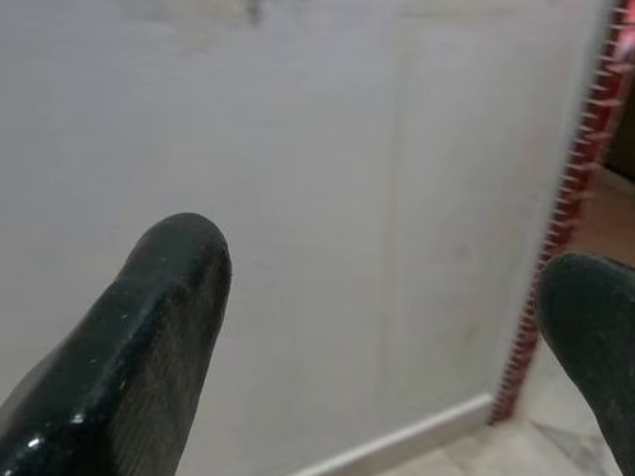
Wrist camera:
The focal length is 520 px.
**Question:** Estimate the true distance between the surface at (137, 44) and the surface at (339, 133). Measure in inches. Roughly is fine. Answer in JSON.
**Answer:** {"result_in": 9}

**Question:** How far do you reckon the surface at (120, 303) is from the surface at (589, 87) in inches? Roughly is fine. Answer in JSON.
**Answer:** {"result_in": 31}

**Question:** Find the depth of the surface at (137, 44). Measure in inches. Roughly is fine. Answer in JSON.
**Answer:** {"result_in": 18}

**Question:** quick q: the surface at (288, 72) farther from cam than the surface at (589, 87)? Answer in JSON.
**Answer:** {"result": false}

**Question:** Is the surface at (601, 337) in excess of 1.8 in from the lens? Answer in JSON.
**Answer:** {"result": true}

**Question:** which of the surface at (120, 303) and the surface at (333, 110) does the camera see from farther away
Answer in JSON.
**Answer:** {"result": "surface at (333, 110)"}

